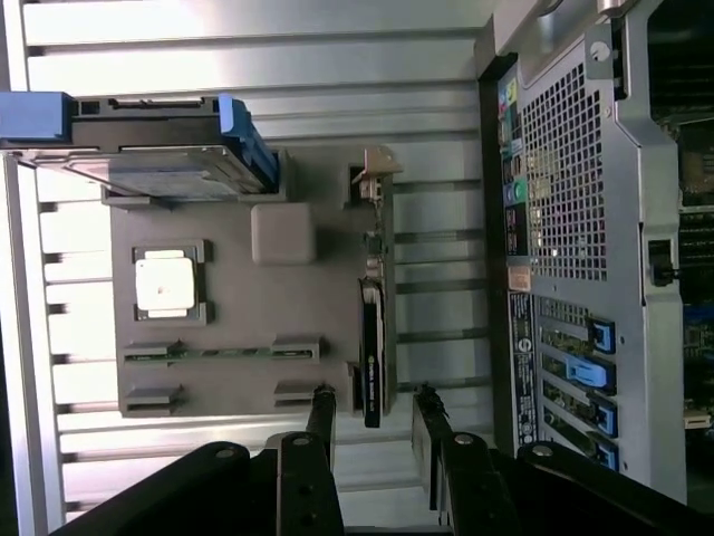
The real-world distance between the spot at pixel (581, 356) and the gpu at pixel (370, 357) is approximately 117 millimeters.
Seen from the camera, the gpu at pixel (370, 357) lies at a depth of 269 millimeters.
In the comparison between the spot at pixel (643, 241) and the spot at pixel (32, 36), the closer to the camera is the spot at pixel (643, 241).
As the crow flies, the spot at pixel (446, 326) to the spot at pixel (594, 142) is 179 millimeters.
The z-distance from the camera to the spot at pixel (469, 113) is 347 millimeters.
The distance between the lens and the spot at pixel (594, 142) is 217 millimeters.
